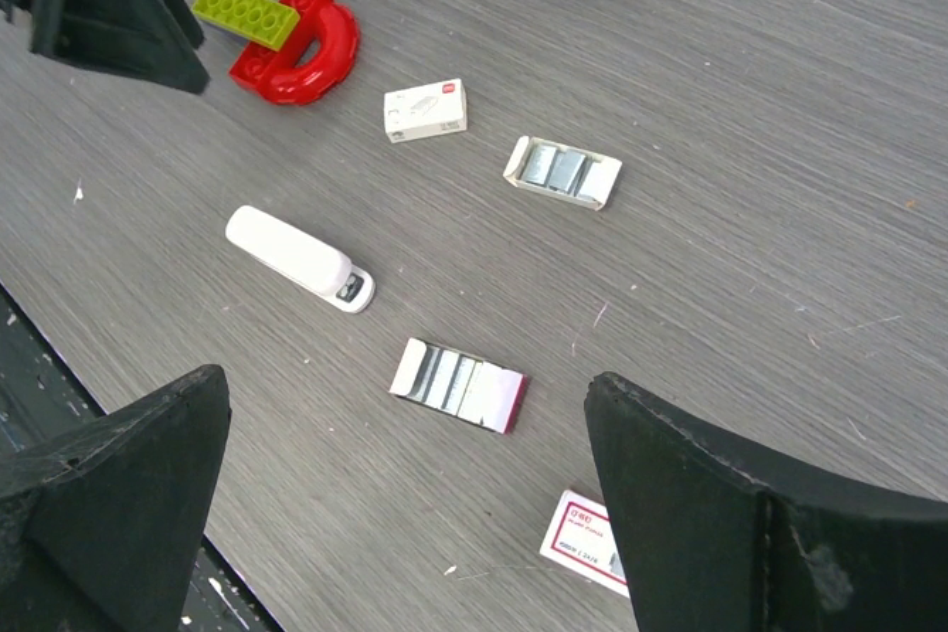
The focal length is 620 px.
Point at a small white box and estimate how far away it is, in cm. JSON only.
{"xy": [427, 108], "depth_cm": 41.2}
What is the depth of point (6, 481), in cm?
7.9
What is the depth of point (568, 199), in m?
0.38
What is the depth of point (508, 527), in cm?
34.2
